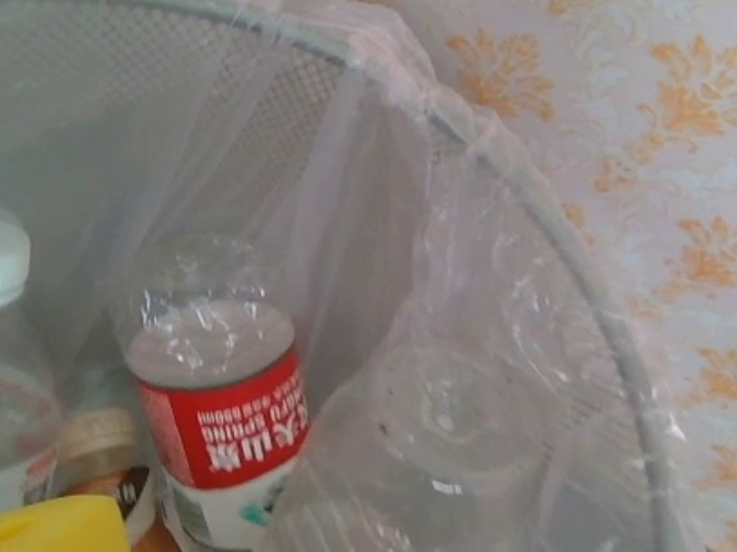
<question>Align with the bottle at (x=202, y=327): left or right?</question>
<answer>Left</answer>
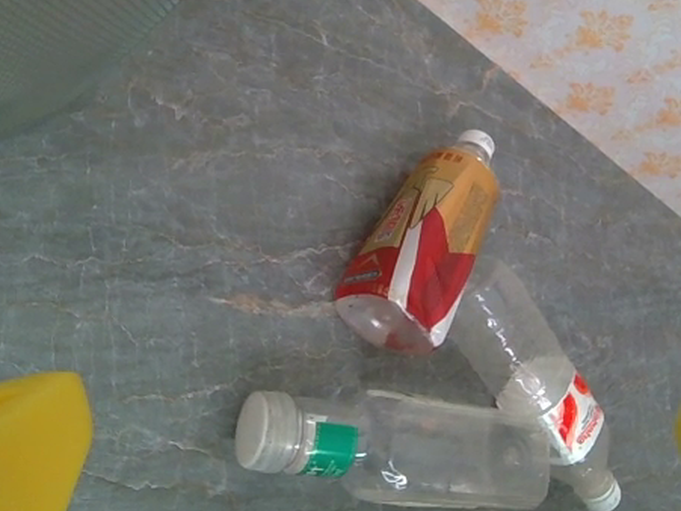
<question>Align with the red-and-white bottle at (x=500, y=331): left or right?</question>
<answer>Right</answer>
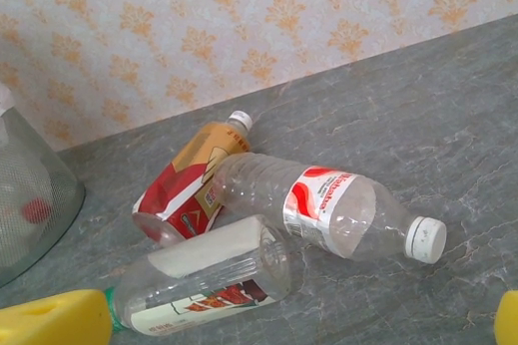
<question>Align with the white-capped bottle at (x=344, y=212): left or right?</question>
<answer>Right</answer>
